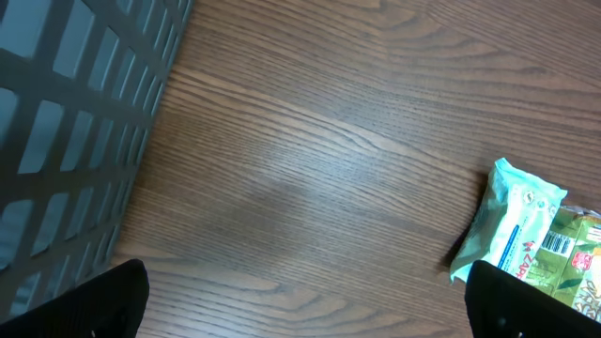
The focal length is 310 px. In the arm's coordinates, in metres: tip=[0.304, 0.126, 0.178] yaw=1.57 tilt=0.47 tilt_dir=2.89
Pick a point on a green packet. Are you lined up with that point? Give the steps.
Green packet: at (564, 275)
Spot straight below the gripper: (275, 206)
Error right in the image ≈ 0.276 m
Error up in the image ≈ -0.066 m
Image right, in the arm's axes = (cos(yaw), sin(yaw)) = (cos(1.57), sin(1.57)) = (0.001, 1.000)
Image up, in the arm's axes = (-sin(yaw), cos(yaw)) = (-1.000, 0.001)
Move = error right × image right + error up × image up = 0.276 × (0.001, 1.000) + (-0.066) × (-1.000, 0.001) = (0.066, 0.276) m
New position = tip + move = (0.304, 0.126) + (0.066, 0.276) = (0.370, 0.402) m
Length of the move = √(0.066² + 0.276²) = 0.284 m
Lined up (within 0.02 m)? 0.284 ≥ 0.02, so no
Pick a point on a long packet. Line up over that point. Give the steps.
Long packet: at (522, 198)
Spot straight below the gripper: (275, 206)
Error right in the image ≈ 0.222 m
Error up in the image ≈ 0.009 m
Image right, in the arm's axes = (cos(yaw), sin(yaw)) = (cos(1.57), sin(1.57)) = (0.001, 1.000)
Image up, in the arm's axes = (-sin(yaw), cos(yaw)) = (-1.000, 0.001)
Move = error right × image right + error up × image up = 0.222 × (0.001, 1.000) + 0.009 × (-1.000, 0.001) = (-0.009, 0.222) m
New position = tip + move = (0.304, 0.126) + (-0.009, 0.222) = (0.295, 0.348) m
Length of the move = √((-0.009)² + 0.222²) = 0.222 m
Lined up to begin with (within 0.02 m)? 0.222 ≥ 0.02, so no
